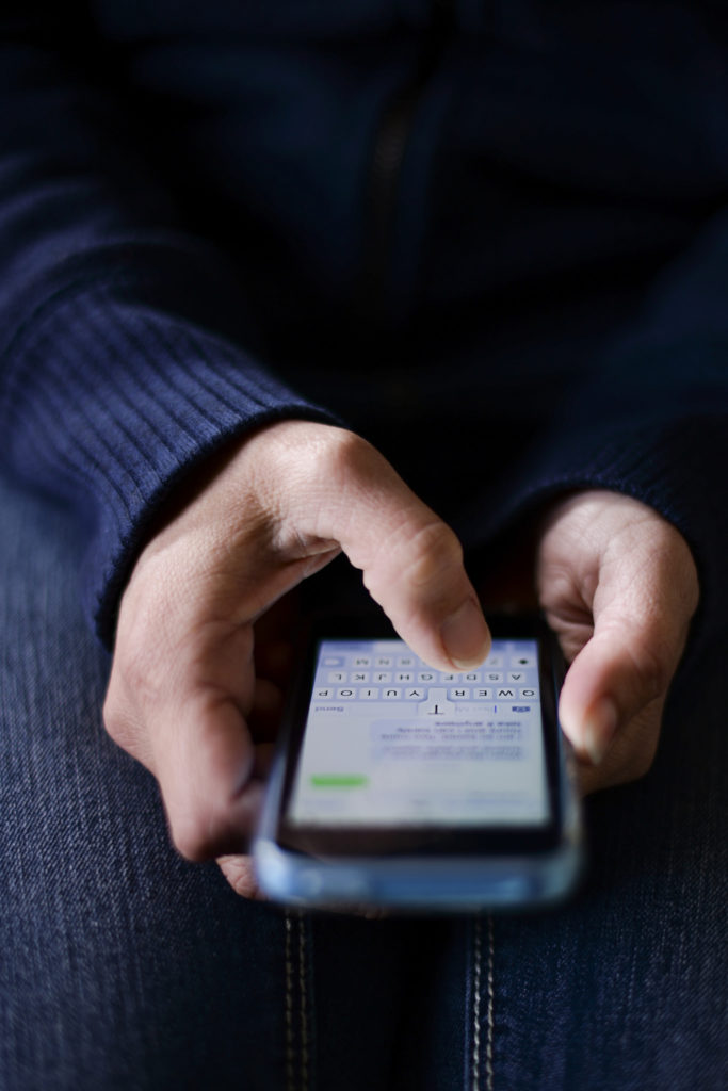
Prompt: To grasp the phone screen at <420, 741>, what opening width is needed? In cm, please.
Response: 5.8 cm.

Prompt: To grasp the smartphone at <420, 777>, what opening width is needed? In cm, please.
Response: 7.0 cm.

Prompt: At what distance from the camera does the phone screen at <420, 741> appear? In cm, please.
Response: 34.7 cm.

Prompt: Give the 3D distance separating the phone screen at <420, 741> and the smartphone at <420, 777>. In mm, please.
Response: 16 mm.

